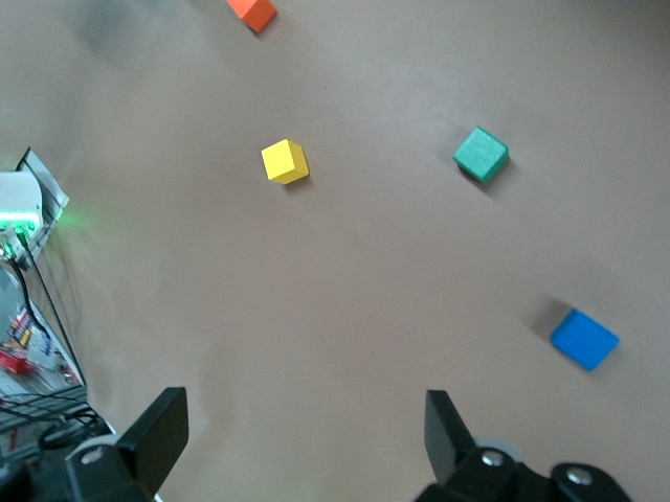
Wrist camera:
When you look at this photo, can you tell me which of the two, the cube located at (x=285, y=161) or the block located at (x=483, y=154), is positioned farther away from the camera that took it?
The cube.
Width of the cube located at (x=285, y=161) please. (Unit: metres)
0.064 metres.
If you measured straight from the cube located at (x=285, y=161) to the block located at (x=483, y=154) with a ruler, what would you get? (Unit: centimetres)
28.5 centimetres.
